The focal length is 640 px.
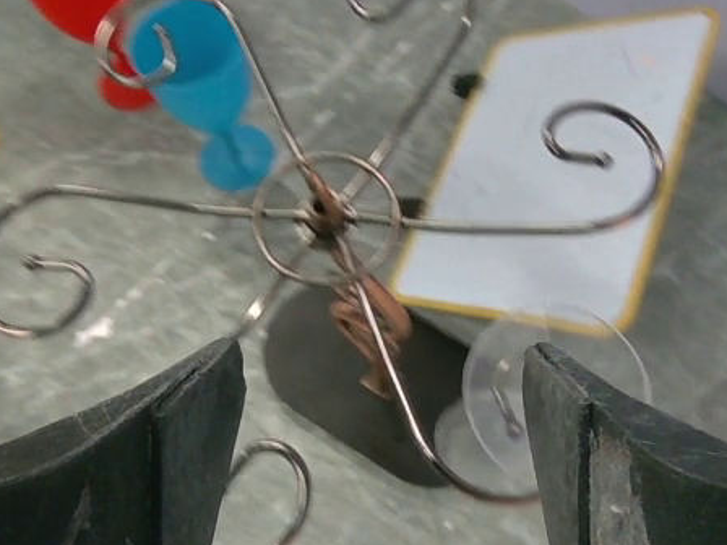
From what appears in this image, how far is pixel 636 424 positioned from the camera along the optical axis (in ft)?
0.296

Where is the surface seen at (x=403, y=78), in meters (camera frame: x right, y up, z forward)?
(0.042, 0.200, 0.658)

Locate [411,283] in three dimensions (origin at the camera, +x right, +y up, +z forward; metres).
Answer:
(0.041, -0.009, 0.538)

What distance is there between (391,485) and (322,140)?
0.334 metres

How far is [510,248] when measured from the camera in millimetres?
496

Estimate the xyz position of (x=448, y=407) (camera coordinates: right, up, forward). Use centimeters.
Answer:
(7.0, -11.0, 51.6)

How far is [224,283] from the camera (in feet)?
1.933

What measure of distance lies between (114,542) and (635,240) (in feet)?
1.369

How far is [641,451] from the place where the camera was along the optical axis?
0.077 metres

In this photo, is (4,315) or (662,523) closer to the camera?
(662,523)

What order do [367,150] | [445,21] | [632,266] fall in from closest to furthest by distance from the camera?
[632,266] < [367,150] < [445,21]

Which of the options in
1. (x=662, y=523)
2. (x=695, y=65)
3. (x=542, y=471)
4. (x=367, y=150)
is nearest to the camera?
(x=662, y=523)

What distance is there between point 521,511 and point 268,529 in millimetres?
201

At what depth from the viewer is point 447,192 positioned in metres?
0.567

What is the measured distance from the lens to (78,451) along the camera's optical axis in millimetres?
80

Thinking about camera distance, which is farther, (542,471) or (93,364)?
(93,364)

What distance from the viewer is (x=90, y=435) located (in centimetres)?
9.4

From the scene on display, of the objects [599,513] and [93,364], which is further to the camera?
[93,364]

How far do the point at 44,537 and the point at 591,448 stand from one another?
7.0cm

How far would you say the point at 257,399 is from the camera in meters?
0.547

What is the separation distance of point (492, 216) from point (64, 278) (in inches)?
15.46

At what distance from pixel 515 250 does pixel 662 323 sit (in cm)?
16.7

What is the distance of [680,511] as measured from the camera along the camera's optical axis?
5.9 cm
